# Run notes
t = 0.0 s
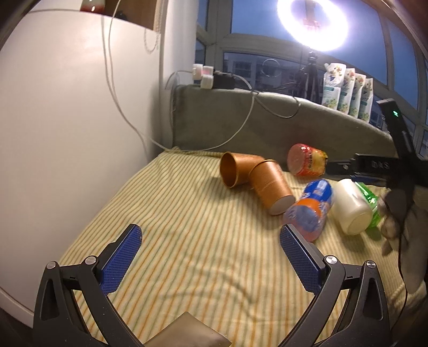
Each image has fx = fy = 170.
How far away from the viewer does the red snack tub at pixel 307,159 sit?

34.4 cm.

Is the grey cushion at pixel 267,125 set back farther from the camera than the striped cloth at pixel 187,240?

Yes.

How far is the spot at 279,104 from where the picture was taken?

38.2 cm.

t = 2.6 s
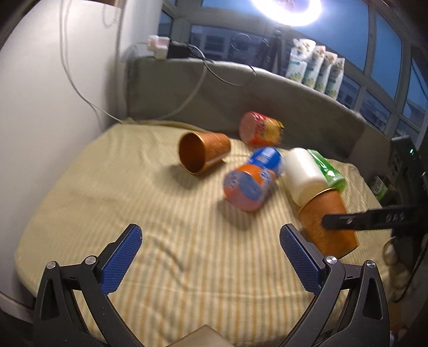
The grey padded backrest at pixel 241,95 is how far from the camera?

39.8 cm.

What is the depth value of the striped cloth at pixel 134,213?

20.0 cm.

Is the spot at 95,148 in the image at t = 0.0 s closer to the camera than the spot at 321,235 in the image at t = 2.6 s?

No.

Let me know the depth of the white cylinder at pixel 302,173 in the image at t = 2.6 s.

24.1 cm.

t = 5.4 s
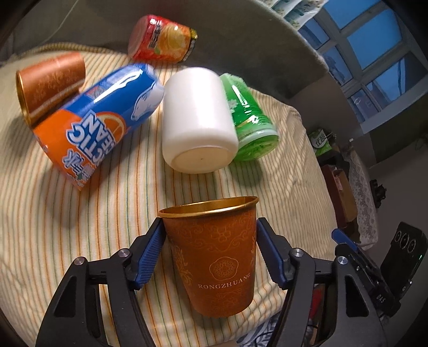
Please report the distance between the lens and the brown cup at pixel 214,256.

8.3 cm.

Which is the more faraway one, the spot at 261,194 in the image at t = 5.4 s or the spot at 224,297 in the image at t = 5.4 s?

The spot at 261,194 in the image at t = 5.4 s.

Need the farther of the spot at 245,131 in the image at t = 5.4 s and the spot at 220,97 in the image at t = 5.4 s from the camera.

The spot at 245,131 in the image at t = 5.4 s.

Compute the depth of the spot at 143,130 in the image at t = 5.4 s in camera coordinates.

16.6 cm.

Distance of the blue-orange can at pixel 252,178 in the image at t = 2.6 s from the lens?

20.4 cm.

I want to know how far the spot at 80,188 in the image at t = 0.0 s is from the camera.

24.2 cm.

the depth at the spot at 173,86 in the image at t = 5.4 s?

14.1 cm.

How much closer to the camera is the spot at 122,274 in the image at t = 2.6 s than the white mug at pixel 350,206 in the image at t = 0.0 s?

13.0 cm.

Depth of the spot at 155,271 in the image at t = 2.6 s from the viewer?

14.6 cm.

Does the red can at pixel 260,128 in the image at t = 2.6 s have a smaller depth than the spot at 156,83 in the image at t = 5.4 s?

No.

